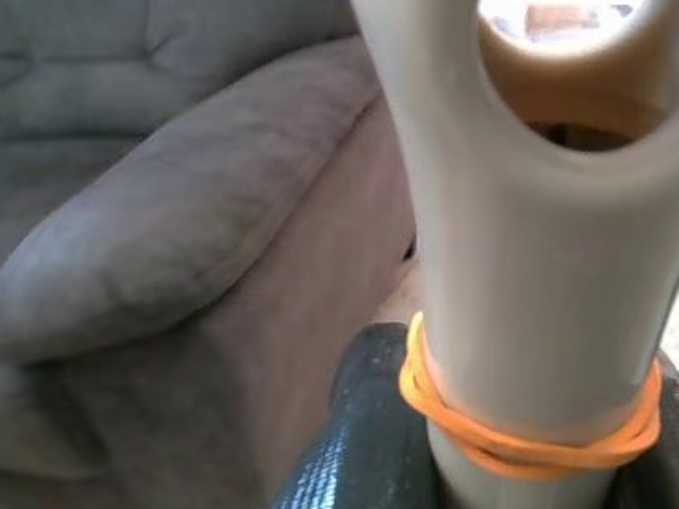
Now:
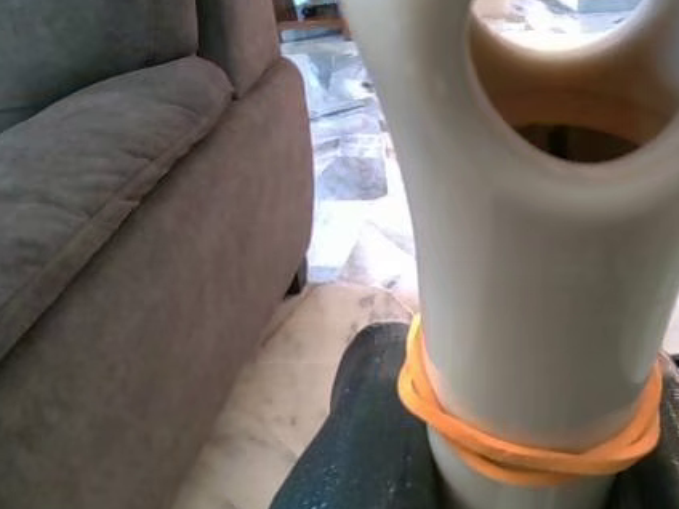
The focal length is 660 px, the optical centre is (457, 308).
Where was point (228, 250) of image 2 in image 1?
[386, 198]
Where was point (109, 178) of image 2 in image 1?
[324, 122]
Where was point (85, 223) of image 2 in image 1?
[315, 153]
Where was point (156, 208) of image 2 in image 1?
[347, 153]
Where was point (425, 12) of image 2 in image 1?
on the gripper
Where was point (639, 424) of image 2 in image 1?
on the gripper
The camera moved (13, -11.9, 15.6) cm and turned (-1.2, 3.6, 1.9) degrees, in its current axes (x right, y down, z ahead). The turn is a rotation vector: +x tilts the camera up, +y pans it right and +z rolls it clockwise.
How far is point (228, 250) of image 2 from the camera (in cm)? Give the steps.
Same point in image 1: (386, 198)
Lens distortion: small
Without the rotation = (386, 198) rotated by (1.2, -3.6, -1.9) degrees = (339, 186)
Disparity in x = 339 - 228 = 111 px
Pixels from centre = 339 - 457 = -118 px
Depth = (focal length * move right - pixels from centre * move ahead) / disparity = (660 * 13 - (-118) * 15.6) / 111 = (8580 - (-1840.8)) / 111 = 10420.8 / 111 = 93.9 cm
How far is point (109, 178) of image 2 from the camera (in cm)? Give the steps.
Same point in image 1: (324, 122)
Lens distortion: small
Without the rotation = (324, 122) rotated by (1.2, -3.6, -1.9) degrees = (273, 109)
Disparity in x = 273 - 109 = 164 px
Pixels from centre = 273 - 457 = -184 px
Depth = (focal length * move right - pixels from centre * move ahead) / disparity = (660 * 13 - (-184) * 15.6) / 164 = (8580 - (-2870.4)) / 164 = 11450.4 / 164 = 69.8 cm
